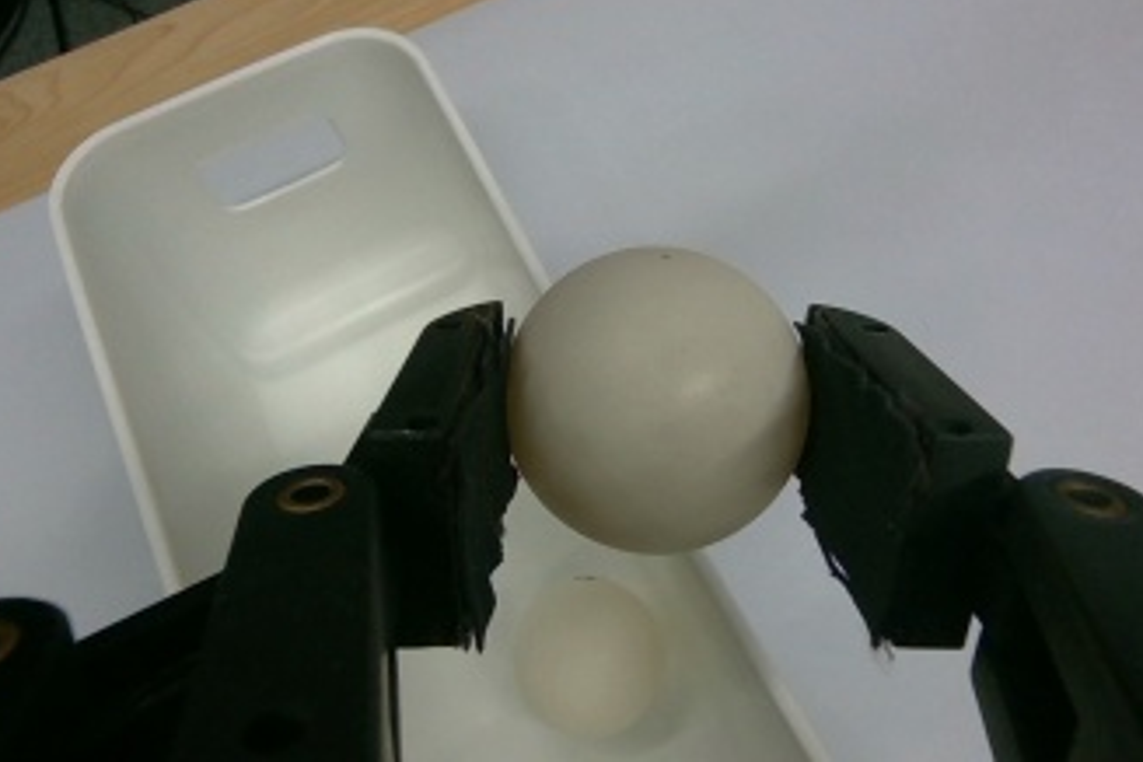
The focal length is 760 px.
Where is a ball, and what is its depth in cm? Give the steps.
Pixel: (658, 386)
Endpoints: (508, 400), (805, 400)
Apparent size = 805 - 508 = 297 px
Real size ≈ 3.7 cm
Depth = focal length * real size / apparent size = 760 * 3.7 / 297 = 9.5 cm
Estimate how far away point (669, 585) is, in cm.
22.5
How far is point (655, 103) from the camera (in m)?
0.30
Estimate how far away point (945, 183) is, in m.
0.28
